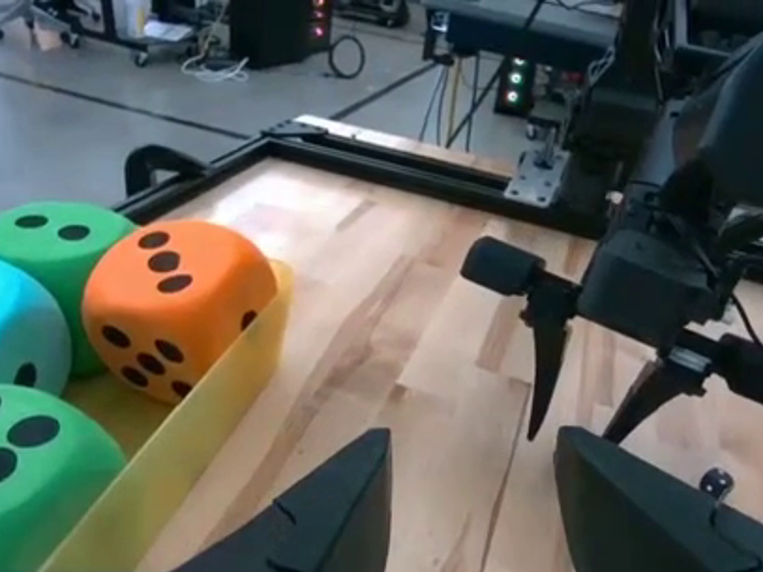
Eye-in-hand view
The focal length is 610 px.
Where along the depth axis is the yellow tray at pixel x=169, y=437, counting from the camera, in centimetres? 27.2 cm
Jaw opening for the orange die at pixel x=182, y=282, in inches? 4.0 in
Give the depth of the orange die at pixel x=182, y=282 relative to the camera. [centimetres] 31.5 cm
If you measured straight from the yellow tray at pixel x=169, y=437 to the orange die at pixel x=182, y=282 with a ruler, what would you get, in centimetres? 8.6 cm
